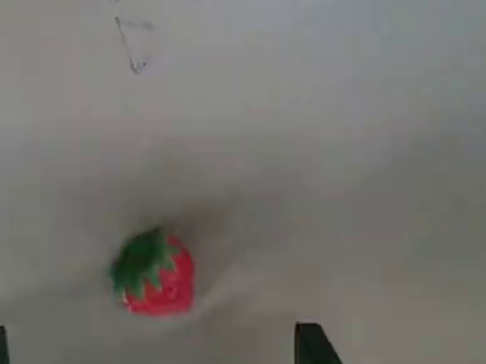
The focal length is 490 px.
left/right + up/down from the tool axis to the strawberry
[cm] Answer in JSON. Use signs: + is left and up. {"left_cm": 0.2, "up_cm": 1.1}
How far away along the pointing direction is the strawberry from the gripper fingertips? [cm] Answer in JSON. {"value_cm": 2.5}
